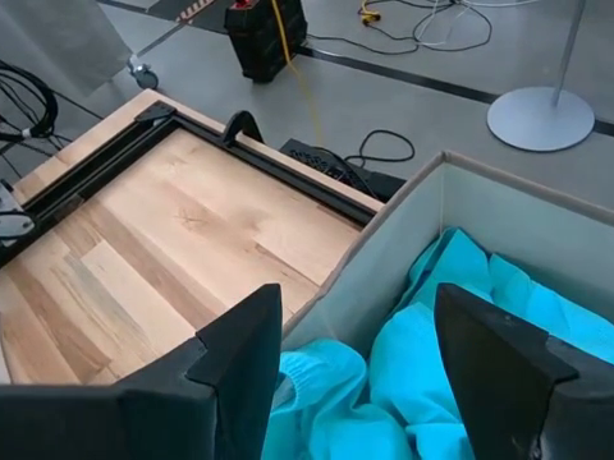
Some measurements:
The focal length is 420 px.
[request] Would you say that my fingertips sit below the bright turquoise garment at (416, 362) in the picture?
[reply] no
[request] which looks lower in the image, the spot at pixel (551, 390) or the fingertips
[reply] the spot at pixel (551, 390)
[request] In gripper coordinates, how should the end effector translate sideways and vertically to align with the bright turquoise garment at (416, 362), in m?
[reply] 0.057 m to the right, 0.121 m down
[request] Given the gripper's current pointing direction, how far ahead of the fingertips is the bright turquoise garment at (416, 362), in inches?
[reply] 5.1 in
